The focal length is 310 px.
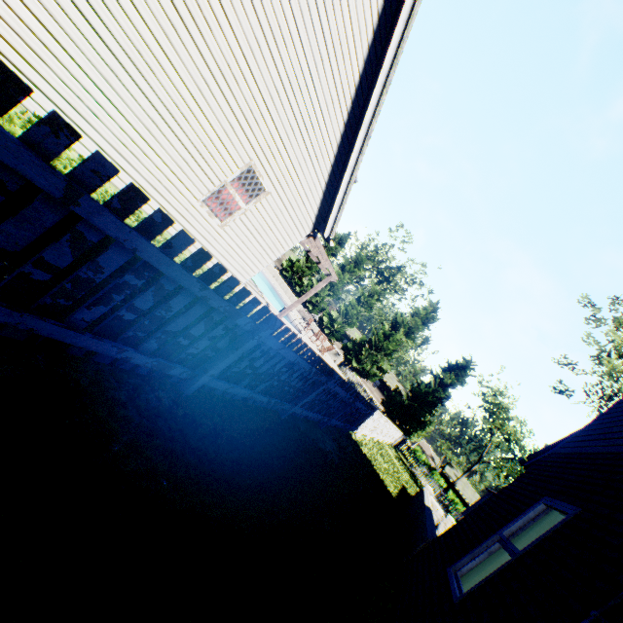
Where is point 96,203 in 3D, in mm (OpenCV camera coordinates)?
(-1110, -556, 1611)

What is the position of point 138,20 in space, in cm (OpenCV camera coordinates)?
(-254, -428, 459)

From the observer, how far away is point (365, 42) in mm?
6516

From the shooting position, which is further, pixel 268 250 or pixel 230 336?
pixel 268 250

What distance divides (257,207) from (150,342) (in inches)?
242

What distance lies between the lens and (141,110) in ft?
17.5

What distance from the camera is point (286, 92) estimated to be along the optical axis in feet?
21.0

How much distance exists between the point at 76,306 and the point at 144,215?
4.51 meters

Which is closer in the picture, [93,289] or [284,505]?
[93,289]

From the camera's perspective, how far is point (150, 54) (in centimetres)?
491

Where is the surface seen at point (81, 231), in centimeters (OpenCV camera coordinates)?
(-126, -44, 170)

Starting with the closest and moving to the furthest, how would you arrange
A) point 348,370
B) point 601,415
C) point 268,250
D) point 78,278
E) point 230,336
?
point 78,278
point 230,336
point 601,415
point 268,250
point 348,370

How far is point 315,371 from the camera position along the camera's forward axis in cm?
498

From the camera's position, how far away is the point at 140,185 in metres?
6.18

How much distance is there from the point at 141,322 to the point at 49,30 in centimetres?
483

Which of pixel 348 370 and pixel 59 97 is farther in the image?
pixel 348 370

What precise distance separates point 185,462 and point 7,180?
2161mm

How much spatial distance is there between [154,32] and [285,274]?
3752cm

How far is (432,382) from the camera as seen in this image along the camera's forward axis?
33.4m

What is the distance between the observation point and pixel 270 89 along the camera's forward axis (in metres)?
6.18

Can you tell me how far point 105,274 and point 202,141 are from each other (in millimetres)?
5371

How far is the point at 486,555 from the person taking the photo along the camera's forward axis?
3.91 meters

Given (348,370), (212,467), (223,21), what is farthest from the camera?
(348,370)
